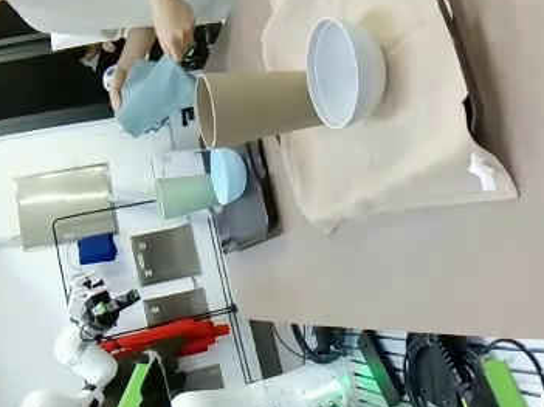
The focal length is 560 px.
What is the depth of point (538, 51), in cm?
37.6
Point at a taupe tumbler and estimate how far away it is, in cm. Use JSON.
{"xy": [241, 106], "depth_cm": 59.7}
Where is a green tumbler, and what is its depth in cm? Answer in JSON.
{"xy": [183, 195], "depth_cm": 112.2}
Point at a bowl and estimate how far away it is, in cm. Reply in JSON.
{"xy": [228, 167], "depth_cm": 101.5}
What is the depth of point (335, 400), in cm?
117.0
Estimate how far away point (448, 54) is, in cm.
45.4
